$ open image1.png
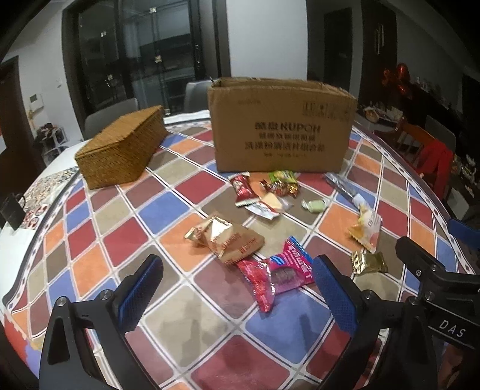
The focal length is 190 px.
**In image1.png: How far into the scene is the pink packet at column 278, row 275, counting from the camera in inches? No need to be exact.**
7 inches

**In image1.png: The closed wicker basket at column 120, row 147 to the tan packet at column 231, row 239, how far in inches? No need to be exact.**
11 inches

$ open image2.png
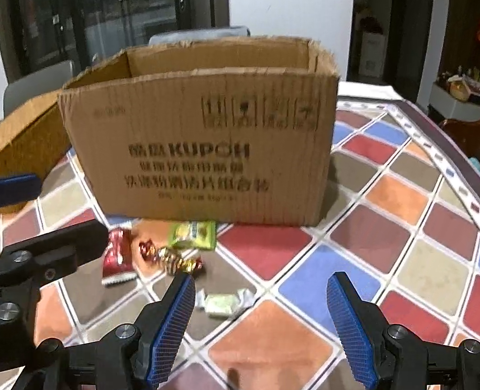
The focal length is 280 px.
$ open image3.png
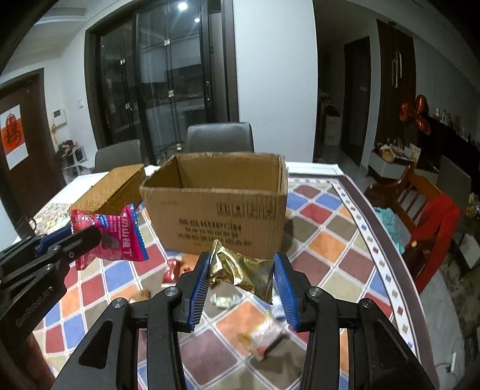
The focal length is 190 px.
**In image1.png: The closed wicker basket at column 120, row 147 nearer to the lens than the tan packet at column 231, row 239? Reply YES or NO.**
NO

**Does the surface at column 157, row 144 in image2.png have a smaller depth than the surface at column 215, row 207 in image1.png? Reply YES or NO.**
YES

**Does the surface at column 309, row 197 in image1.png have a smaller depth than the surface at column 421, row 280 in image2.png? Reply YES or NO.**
NO

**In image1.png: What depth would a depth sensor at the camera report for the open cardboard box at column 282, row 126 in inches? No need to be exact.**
10 inches

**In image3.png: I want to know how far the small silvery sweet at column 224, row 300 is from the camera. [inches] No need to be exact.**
10 inches

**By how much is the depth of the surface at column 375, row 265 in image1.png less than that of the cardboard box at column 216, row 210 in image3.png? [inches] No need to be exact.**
4 inches

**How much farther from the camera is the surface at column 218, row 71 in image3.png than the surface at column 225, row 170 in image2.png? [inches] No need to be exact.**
37 inches

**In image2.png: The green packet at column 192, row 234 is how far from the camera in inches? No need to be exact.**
10 inches

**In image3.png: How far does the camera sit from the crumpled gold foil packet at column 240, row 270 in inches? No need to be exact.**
4 inches

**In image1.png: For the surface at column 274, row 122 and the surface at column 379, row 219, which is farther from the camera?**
the surface at column 274, row 122

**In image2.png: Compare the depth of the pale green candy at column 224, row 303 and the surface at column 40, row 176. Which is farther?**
the surface at column 40, row 176

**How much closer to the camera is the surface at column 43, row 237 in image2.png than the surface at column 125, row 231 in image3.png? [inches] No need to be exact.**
2 inches

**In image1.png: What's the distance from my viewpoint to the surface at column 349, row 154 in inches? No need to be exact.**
15 inches

